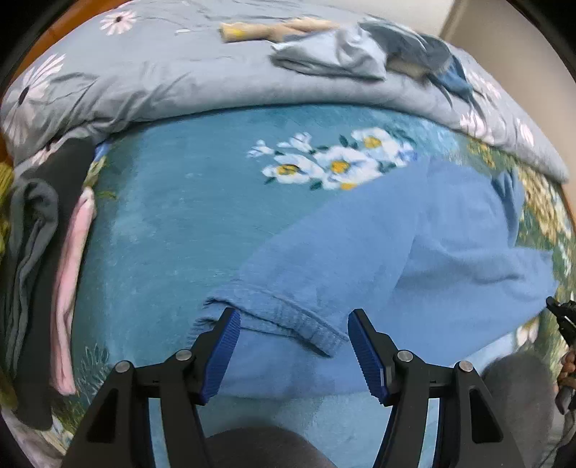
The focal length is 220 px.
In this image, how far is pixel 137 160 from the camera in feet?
0.867

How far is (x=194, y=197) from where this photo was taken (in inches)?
9.77

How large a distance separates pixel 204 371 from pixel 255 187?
225mm

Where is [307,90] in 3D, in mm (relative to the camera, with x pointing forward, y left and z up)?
(282, -24, 255)

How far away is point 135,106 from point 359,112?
14.86 inches

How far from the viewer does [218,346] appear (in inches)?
3.20

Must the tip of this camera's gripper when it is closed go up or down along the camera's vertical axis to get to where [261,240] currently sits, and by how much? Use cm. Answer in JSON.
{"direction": "up", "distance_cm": 4.6}

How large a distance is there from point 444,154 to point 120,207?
0.517m

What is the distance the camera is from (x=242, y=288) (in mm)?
185

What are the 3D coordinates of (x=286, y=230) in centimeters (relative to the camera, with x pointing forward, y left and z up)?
(21.7, 0.5, 2.0)

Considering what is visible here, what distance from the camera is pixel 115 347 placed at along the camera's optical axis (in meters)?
0.183

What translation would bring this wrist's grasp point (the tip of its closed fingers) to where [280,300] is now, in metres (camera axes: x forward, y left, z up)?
(0.053, 0.009, -0.007)

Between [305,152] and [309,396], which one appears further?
[305,152]

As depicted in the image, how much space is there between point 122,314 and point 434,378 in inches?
11.39

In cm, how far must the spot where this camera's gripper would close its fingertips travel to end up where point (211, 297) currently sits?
8.5

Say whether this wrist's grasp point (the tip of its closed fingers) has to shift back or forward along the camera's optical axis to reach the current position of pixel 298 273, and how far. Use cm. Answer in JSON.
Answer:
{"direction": "forward", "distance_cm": 6.3}

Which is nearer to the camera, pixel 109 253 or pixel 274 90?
pixel 109 253

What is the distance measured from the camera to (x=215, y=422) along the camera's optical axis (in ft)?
0.551

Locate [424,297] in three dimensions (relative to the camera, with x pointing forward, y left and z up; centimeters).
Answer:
(21.3, -14.9, -5.3)

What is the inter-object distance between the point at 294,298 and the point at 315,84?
1.057ft

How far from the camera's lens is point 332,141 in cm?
28.3

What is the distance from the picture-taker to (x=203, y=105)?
0.275 meters

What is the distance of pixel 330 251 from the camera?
0.659 ft

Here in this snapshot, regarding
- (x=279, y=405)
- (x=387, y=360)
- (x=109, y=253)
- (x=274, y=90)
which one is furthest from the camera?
(x=274, y=90)

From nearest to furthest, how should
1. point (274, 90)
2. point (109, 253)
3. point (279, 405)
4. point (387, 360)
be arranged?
1. point (387, 360)
2. point (279, 405)
3. point (109, 253)
4. point (274, 90)

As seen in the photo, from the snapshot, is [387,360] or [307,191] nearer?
[387,360]

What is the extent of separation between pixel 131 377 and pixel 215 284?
0.541ft
